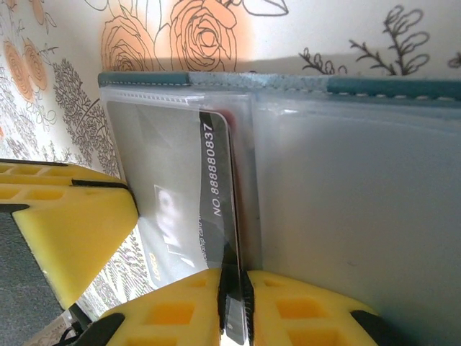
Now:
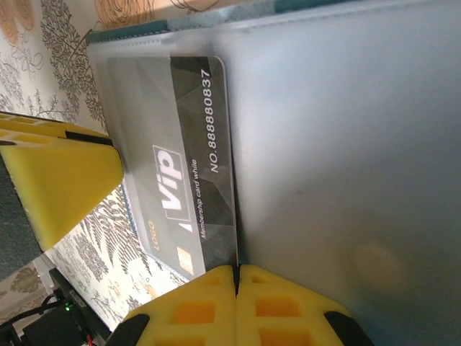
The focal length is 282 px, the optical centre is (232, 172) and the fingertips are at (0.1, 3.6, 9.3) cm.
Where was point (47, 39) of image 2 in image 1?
[60, 99]
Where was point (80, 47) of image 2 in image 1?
[91, 110]
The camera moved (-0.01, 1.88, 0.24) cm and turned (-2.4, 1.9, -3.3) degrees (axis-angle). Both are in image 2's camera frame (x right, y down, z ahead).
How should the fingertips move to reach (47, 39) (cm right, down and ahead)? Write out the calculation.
Same point in image 1: (60, 99)
Lens distortion: small
Corrected for the turn = (60, 99) rotated by (2.4, -1.9, 3.3) degrees = (50, 74)
Shift in y = 74 − 39 = 35 px
Pixels from centre = 74 − 172 = -98 px
Depth = (focal length × move down − pixels from centre × move ahead) / shift = (282 × 1.88 − (-98) × 0.24) / 35 = (530.16 − (-23.52)) / 35 = 553.68 / 35 = 15.8 cm
Right of the camera ≈ -10.5 cm
Down from the camera ≈ -7.6 cm
Offset = (right, down, depth) − fingertips = (-10.5, -7.6, 15.8) − (0.1, 3.6, 9.3) = (-10.6, -11.2, 6.5) cm
Between the fingers? no
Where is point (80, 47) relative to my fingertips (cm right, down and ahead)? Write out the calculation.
Same point in image 1: (91, 110)
Lens distortion: small
Corrected for the turn = (91, 110) rotated by (2.4, -1.9, 3.3) degrees = (82, 88)
Shift in y = 88 − 47 = 41 px
Pixels from centre = 88 − 172 = -84 px
Depth = (focal length × move down − pixels from centre × move ahead) / shift = (282 × 1.88 − (-84) × 0.24) / 41 = (530.16 − (-20.16)) / 41 = 550.32 / 41 = 13.4 cm
Right of the camera = (x − centre x) × depth / focal length = (80 − 232) × 13.4 / 282 = -7.2 cm
Down from the camera = (y − centre y) × depth / focal length = (47 − 172) × 13.4 / 282 = -5.9 cm
Offset = (right, down, depth) − fingertips = (-7.2, -5.9, 13.4) − (0.1, 3.6, 9.3) = (-7.3, -9.5, 4.1) cm
Between the fingers? no
